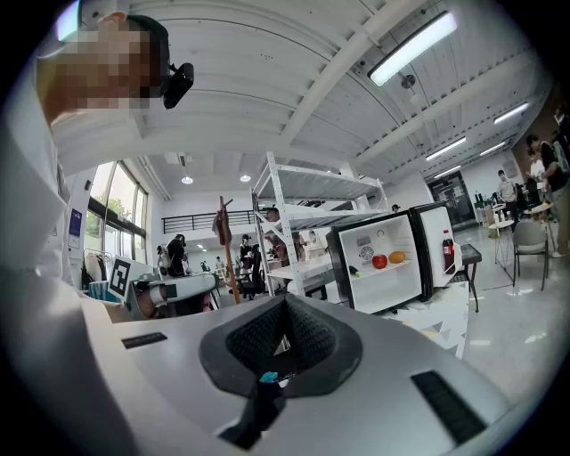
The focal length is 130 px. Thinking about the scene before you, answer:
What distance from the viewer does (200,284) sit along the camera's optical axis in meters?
0.169

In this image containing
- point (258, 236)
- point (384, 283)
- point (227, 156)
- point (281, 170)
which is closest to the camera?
point (384, 283)

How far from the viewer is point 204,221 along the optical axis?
596.1 centimetres

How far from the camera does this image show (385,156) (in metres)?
2.733

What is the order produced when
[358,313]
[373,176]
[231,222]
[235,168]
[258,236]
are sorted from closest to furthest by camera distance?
[358,313]
[258,236]
[373,176]
[235,168]
[231,222]

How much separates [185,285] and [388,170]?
16.882 feet

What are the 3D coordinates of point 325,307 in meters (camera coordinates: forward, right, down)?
(0.084, 0.027, 0.055)

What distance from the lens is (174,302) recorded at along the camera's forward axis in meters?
0.149

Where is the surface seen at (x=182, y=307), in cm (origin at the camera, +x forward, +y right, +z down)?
(16.2, -16.2, 12.4)

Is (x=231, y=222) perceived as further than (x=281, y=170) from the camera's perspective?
Yes

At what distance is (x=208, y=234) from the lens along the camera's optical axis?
5.919m

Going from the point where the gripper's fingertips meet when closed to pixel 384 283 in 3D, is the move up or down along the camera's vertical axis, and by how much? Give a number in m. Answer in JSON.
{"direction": "down", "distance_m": 0.273}

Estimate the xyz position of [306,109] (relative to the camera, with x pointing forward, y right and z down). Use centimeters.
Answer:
(131.9, 25.5, -145.6)

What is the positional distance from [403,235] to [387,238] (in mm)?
141

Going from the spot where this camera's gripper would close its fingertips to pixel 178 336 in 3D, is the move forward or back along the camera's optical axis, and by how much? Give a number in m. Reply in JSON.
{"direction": "back", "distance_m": 0.065}

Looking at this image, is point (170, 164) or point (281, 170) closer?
point (281, 170)

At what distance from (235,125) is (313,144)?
4.599 ft

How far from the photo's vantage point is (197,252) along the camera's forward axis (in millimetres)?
5560

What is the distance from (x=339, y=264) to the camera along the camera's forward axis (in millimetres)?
611

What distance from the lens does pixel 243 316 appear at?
71 mm

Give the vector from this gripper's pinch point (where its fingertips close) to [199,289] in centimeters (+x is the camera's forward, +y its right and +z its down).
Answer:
(5.8, -11.8, 3.6)

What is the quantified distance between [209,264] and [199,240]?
1332 mm

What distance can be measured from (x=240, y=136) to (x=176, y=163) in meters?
4.072

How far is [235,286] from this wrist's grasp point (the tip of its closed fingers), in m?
0.926

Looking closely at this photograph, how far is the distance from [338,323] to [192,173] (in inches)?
245.55

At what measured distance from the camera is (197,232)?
5755 mm

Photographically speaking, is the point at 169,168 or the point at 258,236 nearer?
the point at 258,236
